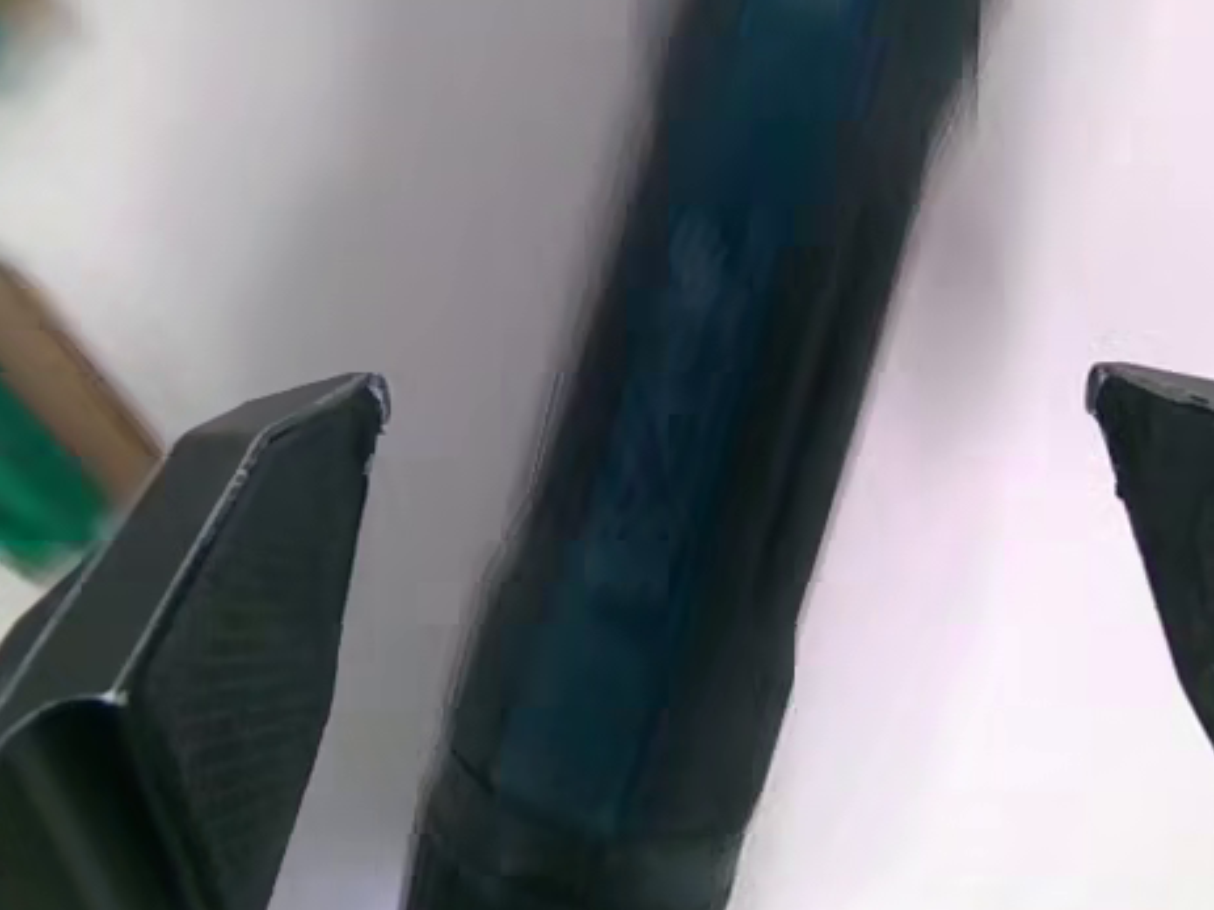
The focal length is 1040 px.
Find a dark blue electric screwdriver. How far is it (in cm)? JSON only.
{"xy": [625, 683], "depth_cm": 9.7}
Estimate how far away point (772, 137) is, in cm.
9.6
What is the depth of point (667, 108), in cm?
10.3
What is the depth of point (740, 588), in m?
0.098
